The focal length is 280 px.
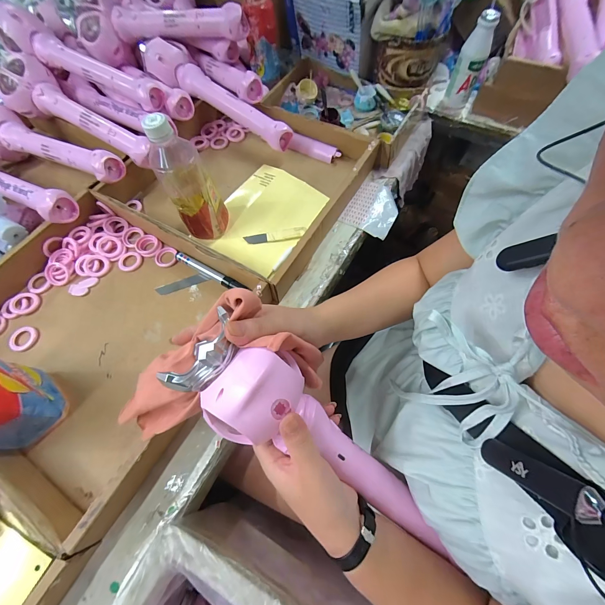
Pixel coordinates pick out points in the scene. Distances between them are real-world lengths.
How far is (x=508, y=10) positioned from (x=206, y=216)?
0.79m

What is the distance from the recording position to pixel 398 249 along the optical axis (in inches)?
36.96

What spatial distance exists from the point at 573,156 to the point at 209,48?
2.177 ft

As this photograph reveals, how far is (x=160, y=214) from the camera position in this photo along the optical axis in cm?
53.3

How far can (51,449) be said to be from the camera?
0.36m

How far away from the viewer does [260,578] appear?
11.20 inches

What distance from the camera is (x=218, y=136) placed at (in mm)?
597

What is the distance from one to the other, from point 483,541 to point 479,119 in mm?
748

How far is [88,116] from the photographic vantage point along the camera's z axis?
1.626 ft

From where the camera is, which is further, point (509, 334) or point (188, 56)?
point (188, 56)

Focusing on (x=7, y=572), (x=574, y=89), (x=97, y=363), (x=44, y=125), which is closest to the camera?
(x=574, y=89)

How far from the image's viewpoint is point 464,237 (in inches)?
10.29

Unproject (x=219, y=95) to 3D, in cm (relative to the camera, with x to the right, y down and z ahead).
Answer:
(-15.8, -39.5, 54.3)

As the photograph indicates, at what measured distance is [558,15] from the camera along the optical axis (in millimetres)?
537

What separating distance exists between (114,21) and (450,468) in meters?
0.86

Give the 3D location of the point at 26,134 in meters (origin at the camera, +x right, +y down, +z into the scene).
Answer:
(-0.489, -0.298, 0.503)

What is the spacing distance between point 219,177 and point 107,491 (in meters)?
0.50

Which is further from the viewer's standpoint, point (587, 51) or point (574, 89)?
point (587, 51)

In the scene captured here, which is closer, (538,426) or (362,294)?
(538,426)

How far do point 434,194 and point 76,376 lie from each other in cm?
95.8

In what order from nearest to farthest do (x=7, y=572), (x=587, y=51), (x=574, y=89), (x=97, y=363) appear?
(x=574, y=89)
(x=7, y=572)
(x=97, y=363)
(x=587, y=51)

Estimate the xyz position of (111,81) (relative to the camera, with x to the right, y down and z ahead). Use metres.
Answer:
(-0.340, -0.393, 0.505)

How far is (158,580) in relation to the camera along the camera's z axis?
0.28 m
